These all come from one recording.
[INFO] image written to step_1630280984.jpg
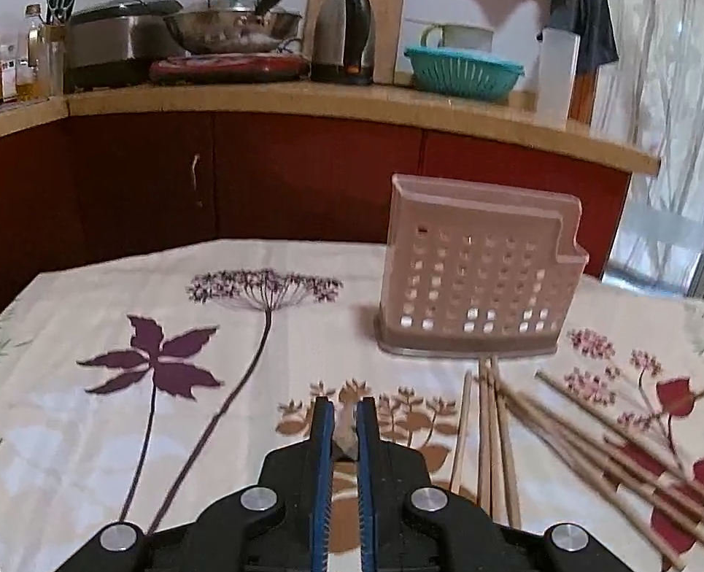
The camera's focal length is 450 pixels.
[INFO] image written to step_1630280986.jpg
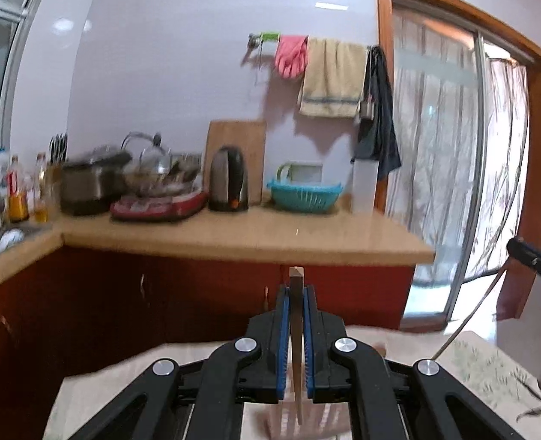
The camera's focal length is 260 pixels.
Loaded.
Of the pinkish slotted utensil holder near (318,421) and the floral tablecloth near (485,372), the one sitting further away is the floral tablecloth.
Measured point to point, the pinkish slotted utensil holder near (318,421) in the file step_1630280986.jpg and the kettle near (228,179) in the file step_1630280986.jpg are 749 millimetres apart.
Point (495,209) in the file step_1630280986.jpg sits 1338 millimetres from the camera.
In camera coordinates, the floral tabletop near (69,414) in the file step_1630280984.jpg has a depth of 281 millimetres.
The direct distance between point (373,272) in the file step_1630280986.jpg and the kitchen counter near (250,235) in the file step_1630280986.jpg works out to 334 millimetres.
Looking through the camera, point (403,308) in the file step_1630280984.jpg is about 376 millimetres away.
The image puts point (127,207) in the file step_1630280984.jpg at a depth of 822 millimetres.
